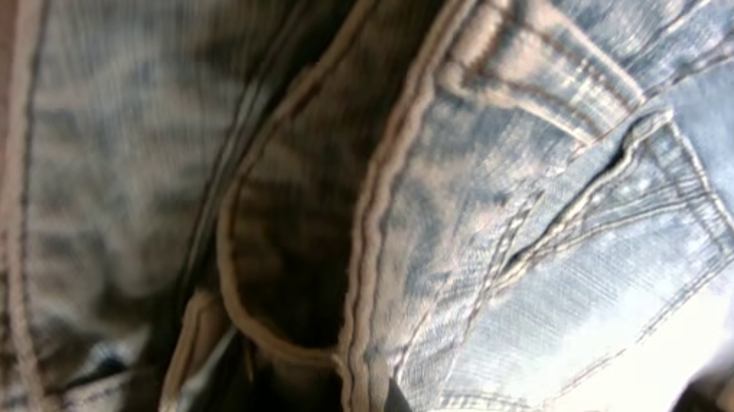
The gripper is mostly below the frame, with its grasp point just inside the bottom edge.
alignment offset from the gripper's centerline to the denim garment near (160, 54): 4cm left, 6cm up
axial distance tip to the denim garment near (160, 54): 3cm
